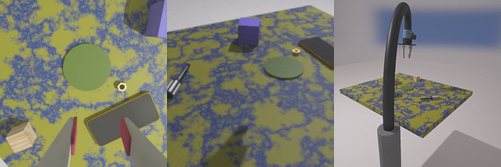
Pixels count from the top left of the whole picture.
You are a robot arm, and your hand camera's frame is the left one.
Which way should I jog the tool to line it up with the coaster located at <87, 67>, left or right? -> Left
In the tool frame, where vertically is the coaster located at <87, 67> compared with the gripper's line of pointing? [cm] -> Up: 0.6 centimeters
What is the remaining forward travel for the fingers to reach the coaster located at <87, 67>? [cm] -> Roughly 20.6 centimeters
